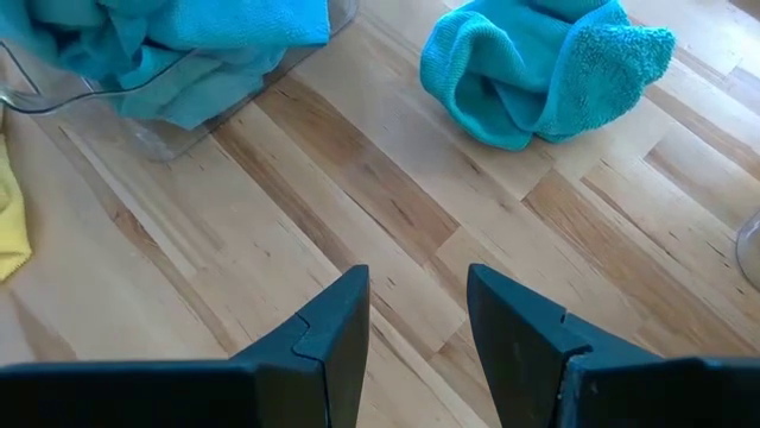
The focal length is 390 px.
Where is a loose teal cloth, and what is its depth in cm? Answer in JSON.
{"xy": [540, 71], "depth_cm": 25.7}
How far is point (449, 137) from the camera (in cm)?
30.7
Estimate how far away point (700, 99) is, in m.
0.302
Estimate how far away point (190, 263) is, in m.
0.295
